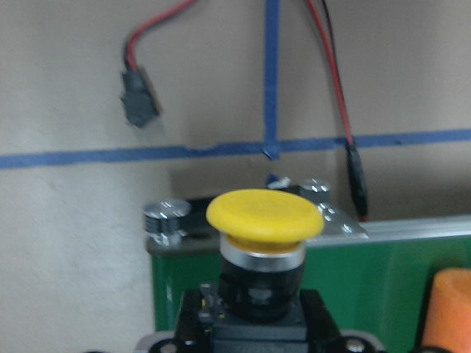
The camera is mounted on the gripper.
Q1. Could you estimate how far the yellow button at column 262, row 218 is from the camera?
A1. 12.3cm

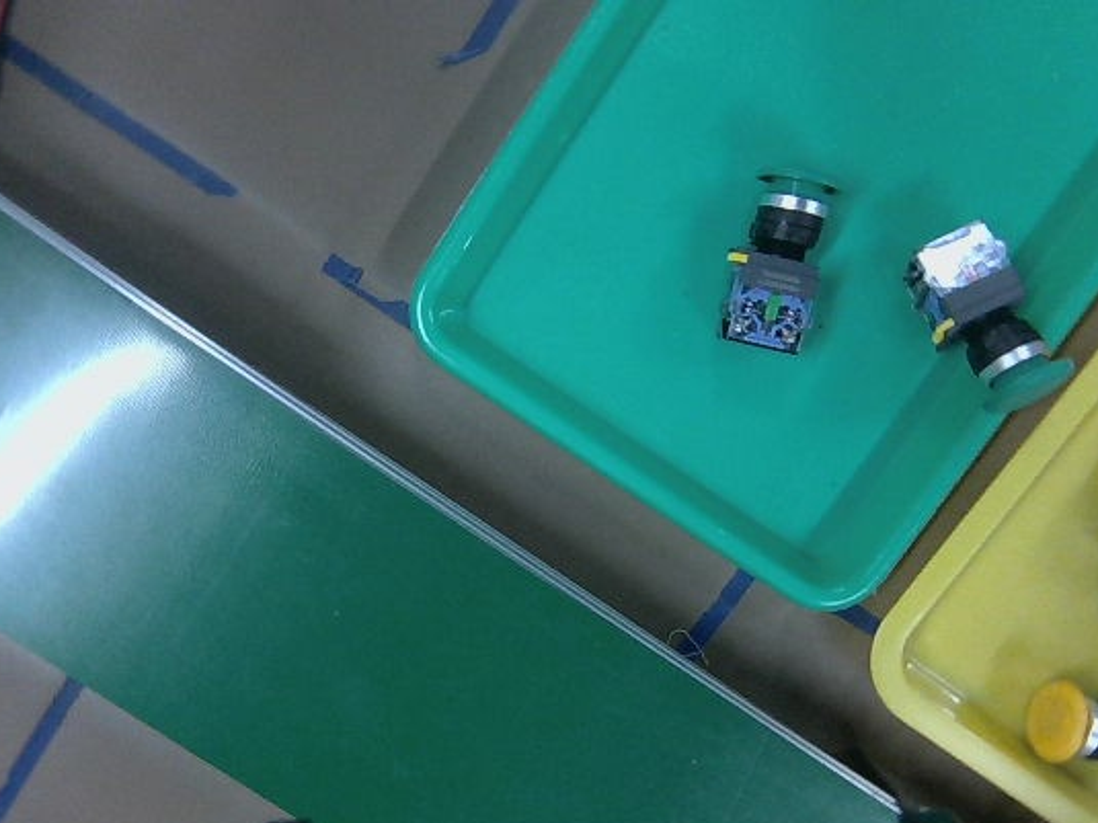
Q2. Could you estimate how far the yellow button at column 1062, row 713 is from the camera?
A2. 45.0cm

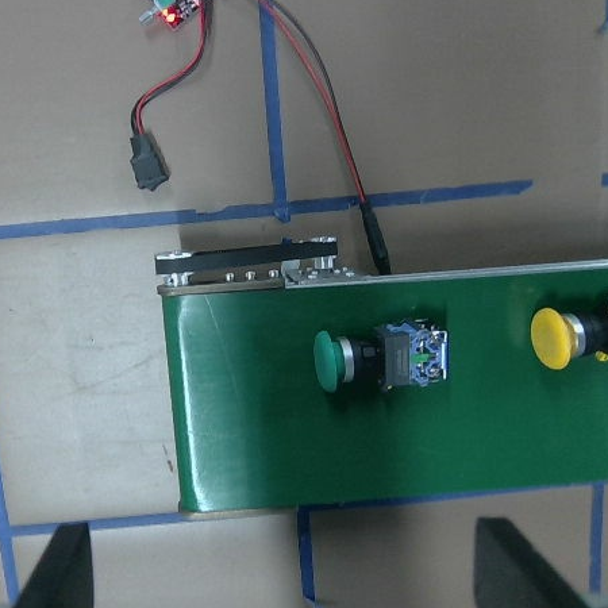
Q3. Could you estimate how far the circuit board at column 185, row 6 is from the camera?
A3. 42.8cm

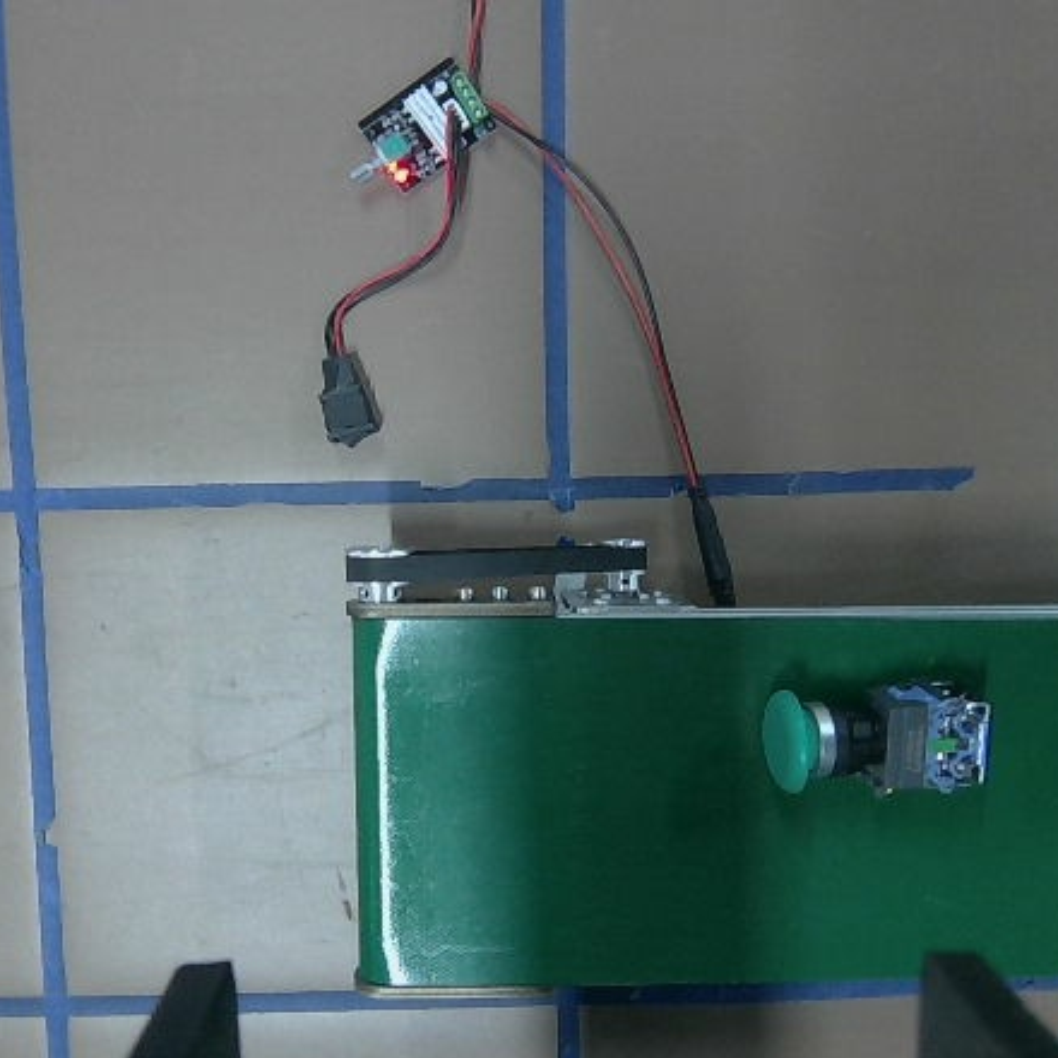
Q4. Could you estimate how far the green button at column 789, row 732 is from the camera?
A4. 42.7cm

